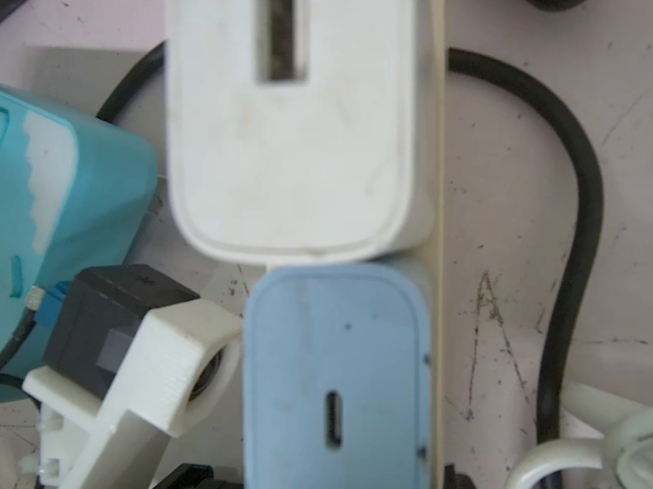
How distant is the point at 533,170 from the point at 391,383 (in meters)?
0.105

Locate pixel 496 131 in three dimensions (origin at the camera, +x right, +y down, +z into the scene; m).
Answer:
(0.060, -0.037, 0.140)

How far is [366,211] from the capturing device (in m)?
0.047

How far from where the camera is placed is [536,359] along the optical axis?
5.22 inches

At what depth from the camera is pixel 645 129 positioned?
119 millimetres

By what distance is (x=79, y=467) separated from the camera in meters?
0.122

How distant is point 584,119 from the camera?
127 millimetres

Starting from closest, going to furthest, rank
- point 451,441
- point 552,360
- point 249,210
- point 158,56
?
point 249,210 → point 552,360 → point 451,441 → point 158,56

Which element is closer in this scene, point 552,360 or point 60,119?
point 552,360

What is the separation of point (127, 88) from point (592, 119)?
0.676 feet

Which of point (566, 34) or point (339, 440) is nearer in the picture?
point (339, 440)

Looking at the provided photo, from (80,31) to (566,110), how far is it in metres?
0.246

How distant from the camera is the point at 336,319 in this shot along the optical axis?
2.38 inches

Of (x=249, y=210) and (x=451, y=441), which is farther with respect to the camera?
(x=451, y=441)

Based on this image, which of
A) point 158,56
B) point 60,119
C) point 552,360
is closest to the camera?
point 552,360

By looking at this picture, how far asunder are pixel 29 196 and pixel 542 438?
212mm

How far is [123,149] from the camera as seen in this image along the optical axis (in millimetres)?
176

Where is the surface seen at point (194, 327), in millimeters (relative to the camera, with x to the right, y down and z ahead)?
(-37, 22, 122)

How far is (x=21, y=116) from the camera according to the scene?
0.629 ft

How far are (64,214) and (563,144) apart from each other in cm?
18.0

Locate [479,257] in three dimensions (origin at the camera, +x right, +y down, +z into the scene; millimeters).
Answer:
(55, 4, 142)

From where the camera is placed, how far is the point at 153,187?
0.185m
